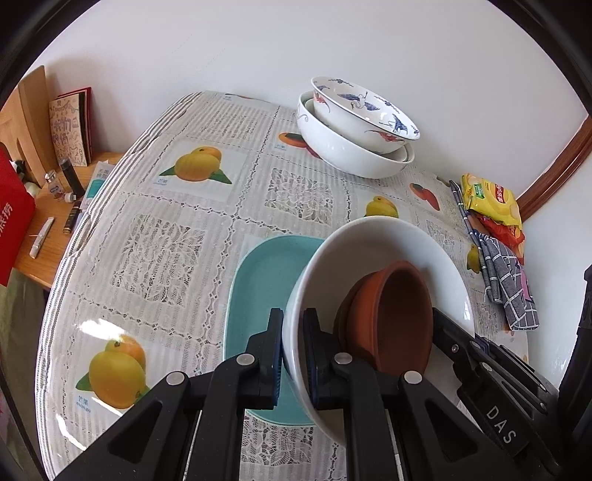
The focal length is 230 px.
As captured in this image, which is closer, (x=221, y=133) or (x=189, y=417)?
(x=189, y=417)

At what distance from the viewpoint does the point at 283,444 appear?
0.141 m

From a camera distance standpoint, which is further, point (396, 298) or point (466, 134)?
point (466, 134)

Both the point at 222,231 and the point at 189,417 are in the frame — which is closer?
the point at 189,417

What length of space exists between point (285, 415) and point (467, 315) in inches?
5.34

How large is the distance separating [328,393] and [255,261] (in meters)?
0.115

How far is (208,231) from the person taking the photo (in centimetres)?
20.9

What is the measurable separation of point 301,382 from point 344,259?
6.9 cm

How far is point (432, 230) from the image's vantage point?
31.7cm

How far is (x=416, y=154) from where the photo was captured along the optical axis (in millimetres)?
430

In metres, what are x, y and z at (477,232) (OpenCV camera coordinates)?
(0.400, -0.056, 0.372)

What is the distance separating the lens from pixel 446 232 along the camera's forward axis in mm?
327

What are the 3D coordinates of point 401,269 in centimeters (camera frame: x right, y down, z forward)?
(5.6, 0.6, 10.8)

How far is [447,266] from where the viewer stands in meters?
0.121

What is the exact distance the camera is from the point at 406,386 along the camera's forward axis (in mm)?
61

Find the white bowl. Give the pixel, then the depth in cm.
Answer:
(374, 255), 12.7 cm

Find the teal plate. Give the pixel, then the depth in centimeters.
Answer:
[259,281], 16.3 centimeters

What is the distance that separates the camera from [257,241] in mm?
219

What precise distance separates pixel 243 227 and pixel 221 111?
0.795 feet
